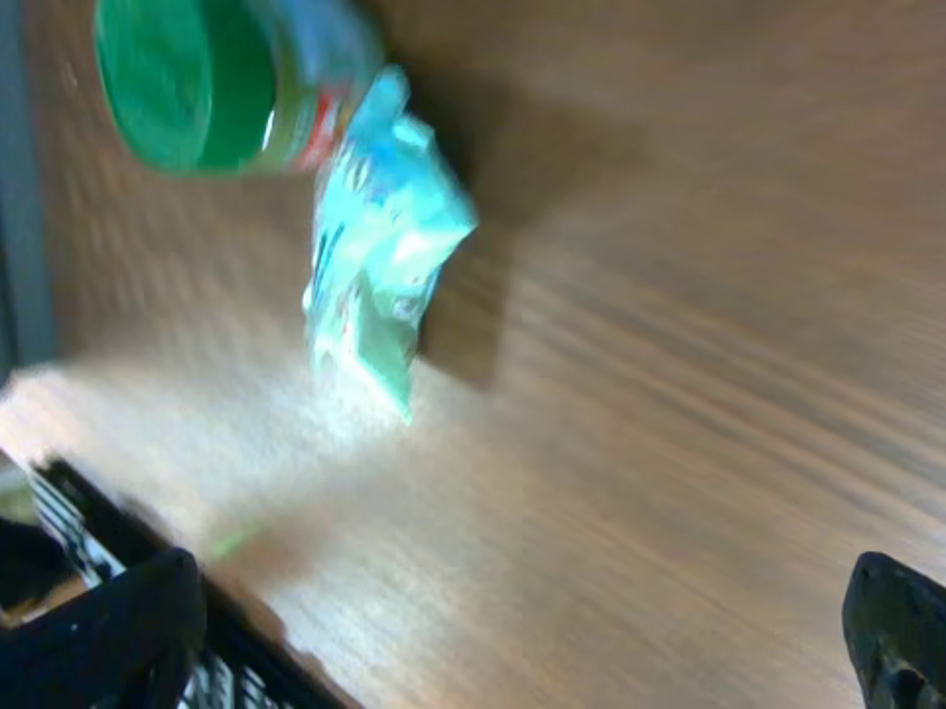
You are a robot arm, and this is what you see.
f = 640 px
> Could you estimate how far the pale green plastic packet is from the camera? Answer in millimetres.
Along the camera's viewing axis, the pale green plastic packet is 230 mm out.
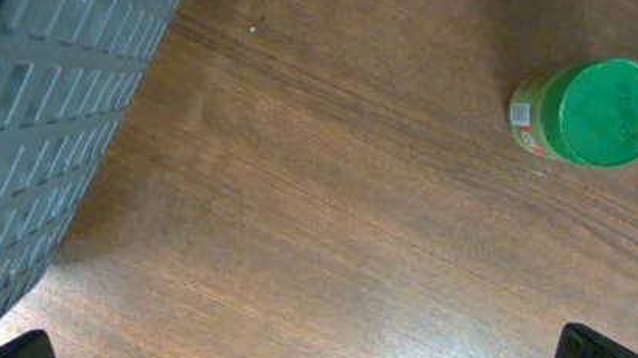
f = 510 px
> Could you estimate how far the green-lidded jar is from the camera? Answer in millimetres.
Along the camera's viewing axis, the green-lidded jar is 304 mm out.
